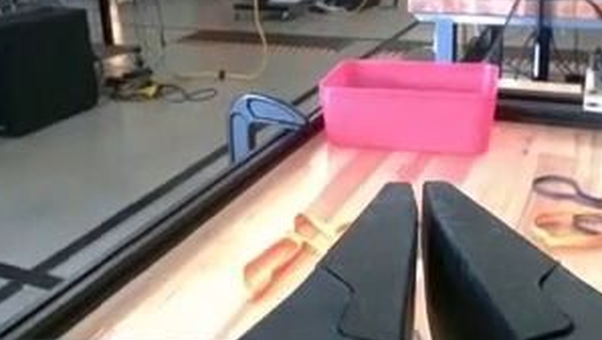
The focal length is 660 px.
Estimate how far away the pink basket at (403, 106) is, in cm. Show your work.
True span ≈ 17.4 cm
Edge pixels: (321, 104), (493, 109)
Span in the image = √((493 - 321)² + (109 - 104)²) = 172 px
Distance from the camera = focal length · true span / span in the image = 660 · 17.4 / 172 = 66.8 cm
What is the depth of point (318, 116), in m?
0.731
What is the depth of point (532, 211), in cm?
54.3
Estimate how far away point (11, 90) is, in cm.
327.6
